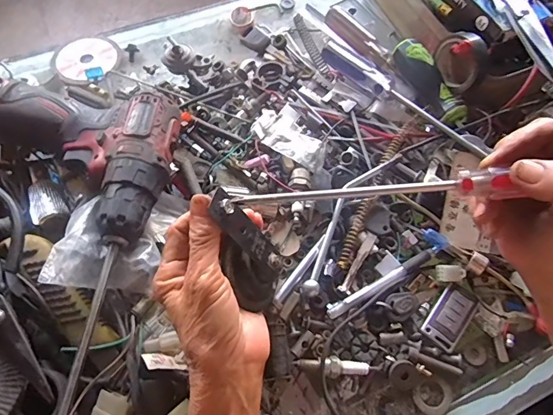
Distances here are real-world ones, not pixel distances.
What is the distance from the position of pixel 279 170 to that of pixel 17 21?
77.04 inches

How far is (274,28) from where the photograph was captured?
509 mm

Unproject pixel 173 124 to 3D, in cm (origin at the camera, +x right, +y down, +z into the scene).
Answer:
(-9.5, -7.6, 37.9)

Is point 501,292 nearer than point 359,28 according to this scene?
Yes

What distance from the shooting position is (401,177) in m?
0.42

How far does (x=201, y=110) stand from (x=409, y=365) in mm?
318

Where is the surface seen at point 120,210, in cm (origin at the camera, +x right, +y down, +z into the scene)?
(-12.2, 0.2, 32.1)

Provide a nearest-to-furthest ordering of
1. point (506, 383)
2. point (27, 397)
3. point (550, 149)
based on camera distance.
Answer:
1. point (550, 149)
2. point (27, 397)
3. point (506, 383)

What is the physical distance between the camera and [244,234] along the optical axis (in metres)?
0.29

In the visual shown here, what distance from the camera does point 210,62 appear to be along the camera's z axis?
46.9 centimetres

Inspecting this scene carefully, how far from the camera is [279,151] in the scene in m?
0.41

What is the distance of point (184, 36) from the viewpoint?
0.50 metres

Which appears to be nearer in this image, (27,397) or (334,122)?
(27,397)

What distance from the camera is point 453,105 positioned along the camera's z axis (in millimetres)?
411

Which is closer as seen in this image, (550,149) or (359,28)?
(550,149)

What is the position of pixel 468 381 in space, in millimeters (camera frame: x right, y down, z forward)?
(166, 150, 356)

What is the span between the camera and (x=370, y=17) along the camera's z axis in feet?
1.73

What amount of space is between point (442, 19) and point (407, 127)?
133 millimetres

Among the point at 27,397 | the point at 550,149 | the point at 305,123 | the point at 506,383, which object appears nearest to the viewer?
the point at 550,149

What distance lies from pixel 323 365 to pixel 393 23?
42.5 cm

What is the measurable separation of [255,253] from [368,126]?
0.21m

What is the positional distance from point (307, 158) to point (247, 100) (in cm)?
10.3

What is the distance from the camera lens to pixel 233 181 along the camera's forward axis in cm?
41.3
